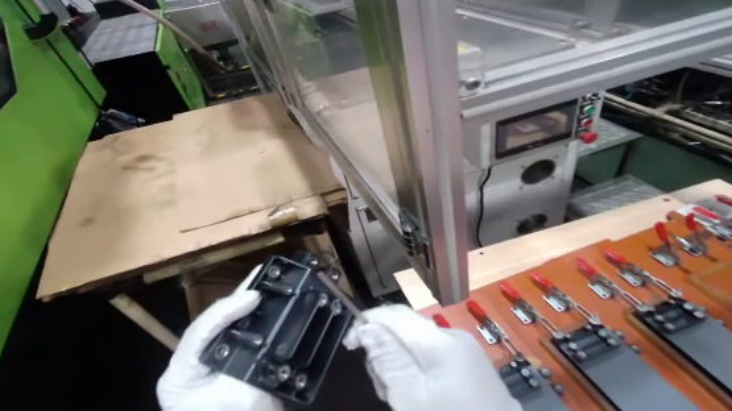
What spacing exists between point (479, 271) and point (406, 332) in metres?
0.639

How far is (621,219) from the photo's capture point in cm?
99.8

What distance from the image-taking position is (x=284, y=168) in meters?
0.760

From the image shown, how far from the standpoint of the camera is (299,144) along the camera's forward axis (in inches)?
32.20

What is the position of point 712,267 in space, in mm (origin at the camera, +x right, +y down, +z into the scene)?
(620, 131, 883)

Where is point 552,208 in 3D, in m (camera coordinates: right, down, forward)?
(0.577, -0.006, 1.415)

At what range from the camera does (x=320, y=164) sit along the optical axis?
0.764 metres

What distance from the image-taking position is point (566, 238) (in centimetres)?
97.2

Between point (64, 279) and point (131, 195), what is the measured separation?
208mm

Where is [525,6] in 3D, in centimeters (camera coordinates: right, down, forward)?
(43.7, -71.0, 102.8)

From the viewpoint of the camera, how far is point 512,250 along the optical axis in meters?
0.957

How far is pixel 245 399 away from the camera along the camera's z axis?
10.55 inches

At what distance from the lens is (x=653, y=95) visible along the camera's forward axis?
75.35 inches

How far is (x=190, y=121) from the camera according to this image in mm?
948
